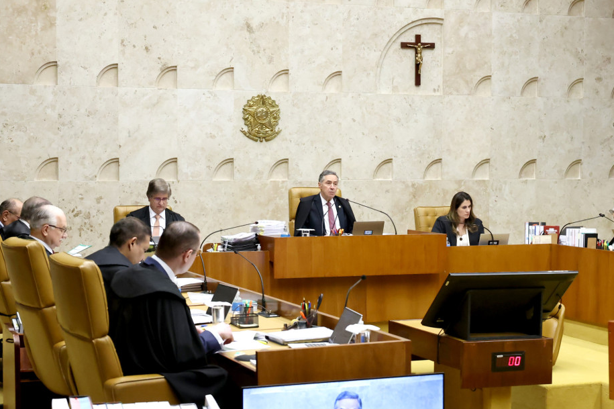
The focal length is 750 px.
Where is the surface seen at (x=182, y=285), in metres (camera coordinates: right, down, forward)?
(-0.80, 0.52, 4.81)

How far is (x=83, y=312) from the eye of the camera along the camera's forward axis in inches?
112

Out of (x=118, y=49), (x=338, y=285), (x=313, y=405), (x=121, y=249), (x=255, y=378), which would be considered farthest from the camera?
(x=118, y=49)

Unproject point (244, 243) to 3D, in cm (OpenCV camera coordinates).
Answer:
(-51, 32, 611)

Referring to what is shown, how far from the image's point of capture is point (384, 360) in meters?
2.88

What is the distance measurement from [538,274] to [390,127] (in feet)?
19.0

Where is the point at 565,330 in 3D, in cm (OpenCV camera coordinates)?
(228, 111, 656)

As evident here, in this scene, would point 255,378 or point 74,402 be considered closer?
point 74,402

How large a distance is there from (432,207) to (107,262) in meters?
4.72

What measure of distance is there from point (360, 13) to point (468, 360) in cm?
622

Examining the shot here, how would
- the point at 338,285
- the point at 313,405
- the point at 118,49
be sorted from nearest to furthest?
the point at 313,405
the point at 338,285
the point at 118,49

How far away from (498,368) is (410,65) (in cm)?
617

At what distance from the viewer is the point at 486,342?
3.25 meters

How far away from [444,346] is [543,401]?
1.38 meters

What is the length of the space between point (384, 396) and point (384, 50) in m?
6.93

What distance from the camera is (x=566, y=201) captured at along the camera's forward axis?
9529 mm

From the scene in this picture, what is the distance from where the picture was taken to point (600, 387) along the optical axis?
180 inches

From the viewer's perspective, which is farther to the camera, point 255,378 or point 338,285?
point 338,285

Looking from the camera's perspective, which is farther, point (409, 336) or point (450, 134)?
point (450, 134)

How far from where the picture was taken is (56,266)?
2.95 m

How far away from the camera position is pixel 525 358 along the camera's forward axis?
3.32 m

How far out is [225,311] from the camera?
3817 mm

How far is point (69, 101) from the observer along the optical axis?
25.8ft
